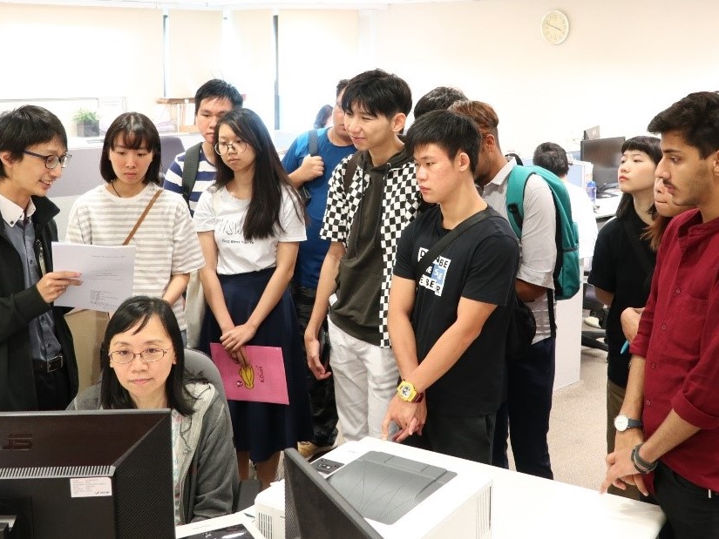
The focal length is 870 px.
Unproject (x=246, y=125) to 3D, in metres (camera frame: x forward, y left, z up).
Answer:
(2.88, 0.38, 0.48)

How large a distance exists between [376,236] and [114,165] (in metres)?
0.85

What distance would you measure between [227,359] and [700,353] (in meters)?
1.67

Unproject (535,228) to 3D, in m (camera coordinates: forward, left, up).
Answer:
(2.64, -0.53, 0.12)

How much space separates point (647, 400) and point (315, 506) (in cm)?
100

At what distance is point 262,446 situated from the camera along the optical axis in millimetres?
3081

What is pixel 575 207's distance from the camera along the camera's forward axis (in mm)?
4910

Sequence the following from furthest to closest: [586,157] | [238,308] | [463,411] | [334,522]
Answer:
1. [586,157]
2. [238,308]
3. [463,411]
4. [334,522]

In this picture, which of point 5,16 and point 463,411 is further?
point 5,16

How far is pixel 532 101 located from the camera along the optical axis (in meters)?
8.98

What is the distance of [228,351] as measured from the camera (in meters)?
2.97

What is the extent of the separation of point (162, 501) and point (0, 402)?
3.21 ft

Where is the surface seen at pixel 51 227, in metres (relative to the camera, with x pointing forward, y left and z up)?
(2.47, 0.89, 0.12)

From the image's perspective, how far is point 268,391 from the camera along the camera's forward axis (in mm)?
3016

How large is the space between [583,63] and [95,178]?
493 cm

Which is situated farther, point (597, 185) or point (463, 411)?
point (597, 185)

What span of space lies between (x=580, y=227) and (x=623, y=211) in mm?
2204

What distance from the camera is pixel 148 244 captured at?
2.72 m

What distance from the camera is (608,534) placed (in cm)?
183

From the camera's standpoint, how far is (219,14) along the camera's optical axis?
32.7ft

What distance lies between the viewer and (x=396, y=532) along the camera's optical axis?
57.8 inches

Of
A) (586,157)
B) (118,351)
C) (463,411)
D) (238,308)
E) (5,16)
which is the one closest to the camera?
(118,351)
